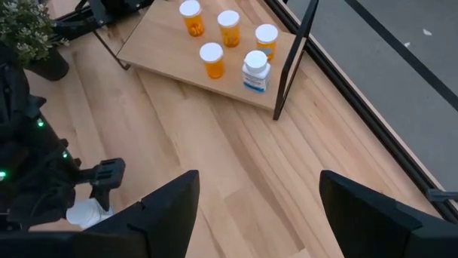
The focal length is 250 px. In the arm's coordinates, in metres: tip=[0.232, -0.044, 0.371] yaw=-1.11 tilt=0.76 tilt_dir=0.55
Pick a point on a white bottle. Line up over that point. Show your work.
White bottle: at (257, 67)
Spot straight below the gripper: (262, 225)
Gap right in the picture ≈ 0.000 m
Gap up in the picture ≈ 0.259 m
Picture right, in the arm's axes = (cos(yaw), sin(yaw)) = (cos(-1.11), sin(-1.11)) = (0.445, -0.896)
Picture up, in the arm's axes = (-sin(yaw), cos(yaw)) = (0.896, 0.445)
Move = gap right × picture right + gap up × picture up = 0.000 × (0.445, -0.896) + 0.259 × (0.896, 0.445) = (0.232, 0.115) m
New position = tip + move = (0.232, -0.044) + (0.232, 0.115) = (0.464, 0.071) m
Length of the move = √(0.232² + 0.115²) = 0.259 m
Lined up before the move (within 0.02 m)? 0.259 ≥ 0.02, so no
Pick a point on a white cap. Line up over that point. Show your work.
White cap: at (212, 49)
Spot straight below the gripper: (262, 225)
Gap right in the picture ≈ -0.088 m
Gap up in the picture ≈ 0.318 m
Picture right, in the arm's axes = (cos(yaw), sin(yaw)) = (cos(-1.11), sin(-1.11)) = (0.445, -0.896)
Picture up, in the arm's axes = (-sin(yaw), cos(yaw)) = (0.896, 0.445)
Move = gap right × picture right + gap up × picture up = -0.088 × (0.445, -0.896) + 0.318 × (0.896, 0.445) = (0.246, 0.220) m
New position = tip + move = (0.232, -0.044) + (0.246, 0.220) = (0.478, 0.176) m
Length of the move = √(0.246² + 0.220²) = 0.330 m
Lined up before the move (within 0.02 m)? 0.330 ≥ 0.02, so no
